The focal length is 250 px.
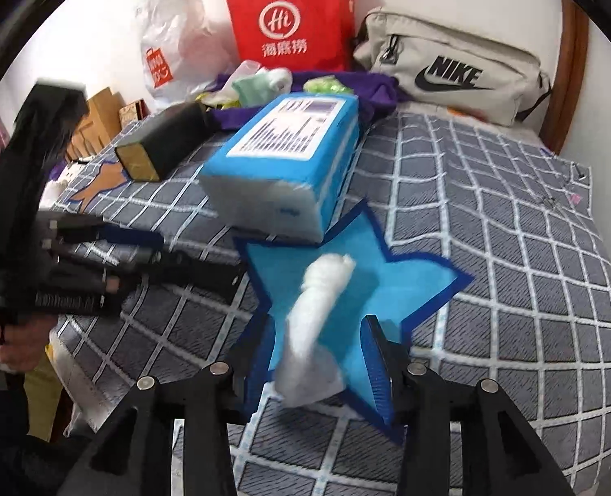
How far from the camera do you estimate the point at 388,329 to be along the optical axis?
0.127 m

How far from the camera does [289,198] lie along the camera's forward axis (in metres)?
0.152

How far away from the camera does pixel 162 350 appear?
0.139 meters

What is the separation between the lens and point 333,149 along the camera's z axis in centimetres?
16.5

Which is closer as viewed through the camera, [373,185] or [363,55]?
[373,185]

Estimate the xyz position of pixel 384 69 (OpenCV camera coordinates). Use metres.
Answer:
(0.131, -0.313, 0.342)

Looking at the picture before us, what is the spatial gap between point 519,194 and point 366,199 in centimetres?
17.1

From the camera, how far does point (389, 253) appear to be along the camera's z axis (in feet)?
0.532

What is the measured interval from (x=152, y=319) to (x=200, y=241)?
0.242ft

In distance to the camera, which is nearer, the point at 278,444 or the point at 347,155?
the point at 278,444

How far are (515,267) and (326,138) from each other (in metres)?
0.172

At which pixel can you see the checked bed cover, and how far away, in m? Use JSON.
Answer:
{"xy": [516, 232], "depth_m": 0.159}

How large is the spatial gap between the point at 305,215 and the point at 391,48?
38.8 centimetres

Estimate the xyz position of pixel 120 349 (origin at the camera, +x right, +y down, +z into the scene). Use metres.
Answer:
(-0.141, 0.074, 0.139)

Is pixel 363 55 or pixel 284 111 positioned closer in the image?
pixel 284 111

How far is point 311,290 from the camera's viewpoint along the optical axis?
12.5cm

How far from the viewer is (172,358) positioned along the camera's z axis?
13.5cm

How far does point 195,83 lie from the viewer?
0.426 metres
